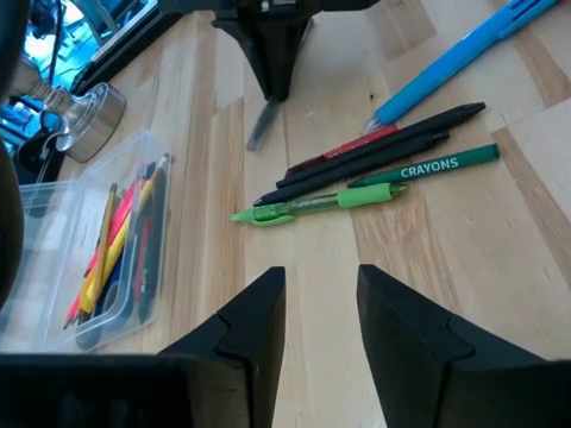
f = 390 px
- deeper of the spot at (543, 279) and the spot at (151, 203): The spot at (151, 203)
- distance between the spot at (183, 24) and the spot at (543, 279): 60.2 cm
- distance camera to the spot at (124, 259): 33.2 cm
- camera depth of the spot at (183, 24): 59.7 cm
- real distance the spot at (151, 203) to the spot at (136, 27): 46.0 cm
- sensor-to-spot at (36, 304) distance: 46.1 cm
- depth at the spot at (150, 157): 44.8 cm
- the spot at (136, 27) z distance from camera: 68.0 cm
